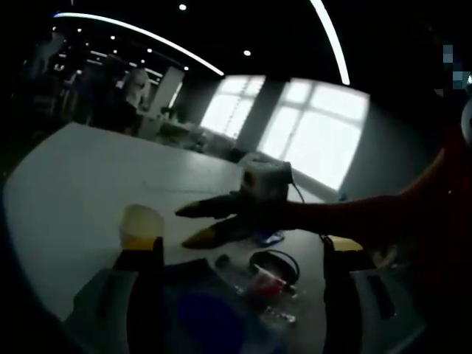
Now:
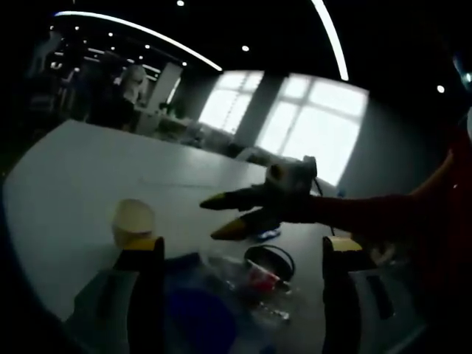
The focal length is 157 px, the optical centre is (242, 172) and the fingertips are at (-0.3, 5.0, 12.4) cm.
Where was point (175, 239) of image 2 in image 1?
[180, 244]
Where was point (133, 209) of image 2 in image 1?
[142, 214]
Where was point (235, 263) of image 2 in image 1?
[241, 268]
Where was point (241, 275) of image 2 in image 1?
[248, 279]
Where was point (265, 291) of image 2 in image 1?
[273, 295]
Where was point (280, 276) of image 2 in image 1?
[287, 281]
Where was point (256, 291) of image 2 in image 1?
[263, 295]
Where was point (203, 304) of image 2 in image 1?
[211, 309]
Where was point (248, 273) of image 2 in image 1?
[255, 278]
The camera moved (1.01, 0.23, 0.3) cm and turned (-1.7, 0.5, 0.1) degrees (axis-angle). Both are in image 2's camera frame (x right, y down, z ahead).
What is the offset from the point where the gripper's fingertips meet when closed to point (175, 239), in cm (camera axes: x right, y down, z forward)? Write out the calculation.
Same point in image 1: (180, 244)
Lens distortion: too large to triangulate
Depth by eye: about 26.1 cm
Right of the camera: about -12.9 cm
Down from the camera: about 12.8 cm
From the fingertips = (right, down, depth) - fingertips = (-12.9, 12.8, 26.1) - (-0.3, 5.0, 12.4) = (-12.6, 7.8, 13.7) cm
If I closed now, would that point be between the fingertips? no
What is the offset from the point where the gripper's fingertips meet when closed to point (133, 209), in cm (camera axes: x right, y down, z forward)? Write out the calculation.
Same point in image 1: (142, 214)
Lens distortion: too large to triangulate
Depth by eye: about 17.3 cm
Right of the camera: about -15.0 cm
Down from the camera: about 5.0 cm
From the fingertips = (right, down, depth) - fingertips = (-15.0, 5.0, 17.3) - (-0.3, 5.0, 12.4) = (-14.7, 0.0, 4.9) cm
If I closed now, would that point be between the fingertips? no
